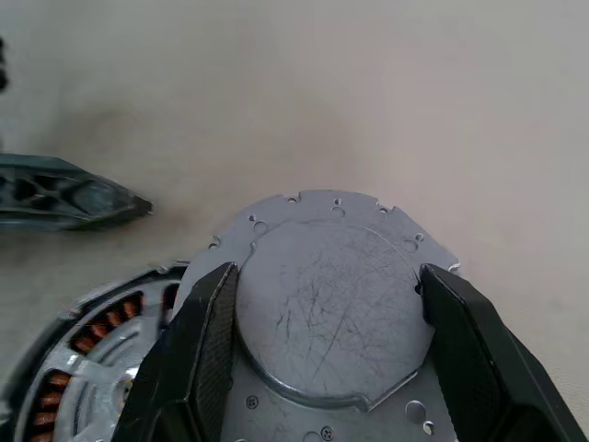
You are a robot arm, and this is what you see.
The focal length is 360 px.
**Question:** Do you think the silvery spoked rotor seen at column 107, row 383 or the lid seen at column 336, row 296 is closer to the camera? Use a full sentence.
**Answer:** Checking the silvery spoked rotor seen at column 107, row 383 against the lid seen at column 336, row 296, the one with less depth is the lid.

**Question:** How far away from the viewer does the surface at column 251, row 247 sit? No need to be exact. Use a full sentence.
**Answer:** Seen from the camera, the surface at column 251, row 247 lies at a depth of 0.11 metres.

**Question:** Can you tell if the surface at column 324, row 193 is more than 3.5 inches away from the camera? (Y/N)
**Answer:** Y

